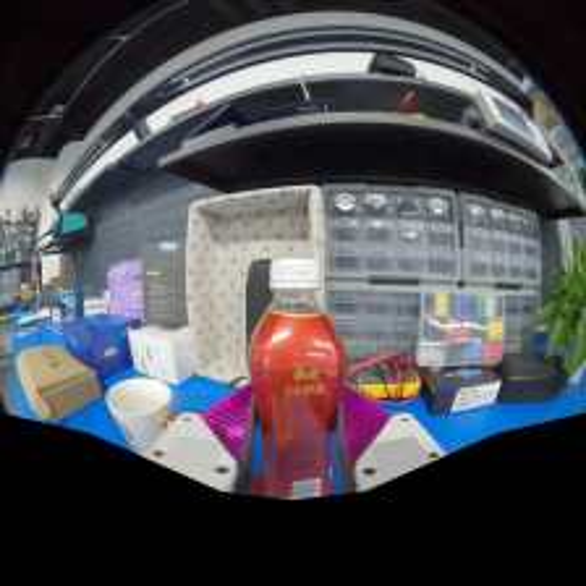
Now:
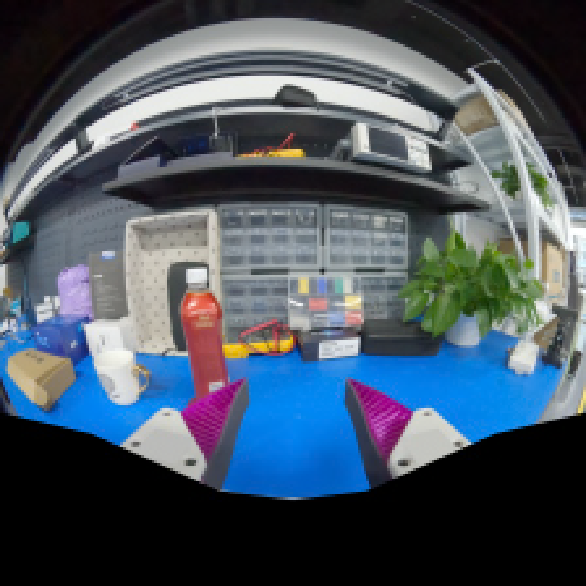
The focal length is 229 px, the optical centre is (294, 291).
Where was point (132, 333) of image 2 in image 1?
[191, 350]
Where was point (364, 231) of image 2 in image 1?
[503, 233]
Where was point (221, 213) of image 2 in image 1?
[326, 196]
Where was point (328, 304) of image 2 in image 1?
[468, 332]
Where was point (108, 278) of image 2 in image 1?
[167, 276]
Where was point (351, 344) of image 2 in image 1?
[491, 389]
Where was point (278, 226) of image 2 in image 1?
[405, 218]
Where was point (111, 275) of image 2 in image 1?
[170, 273]
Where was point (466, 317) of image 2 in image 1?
out of view
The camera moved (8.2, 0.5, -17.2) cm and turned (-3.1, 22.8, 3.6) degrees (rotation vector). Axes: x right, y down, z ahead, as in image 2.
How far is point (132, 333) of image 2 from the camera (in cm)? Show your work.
Match in image 1: (191, 350)
Lens distortion: too large to triangulate
Depth by eye ≈ 48.6 cm
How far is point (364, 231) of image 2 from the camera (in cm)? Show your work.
Match in image 1: (503, 233)
Lens distortion: too large to triangulate
Depth by eye ≈ 62.0 cm
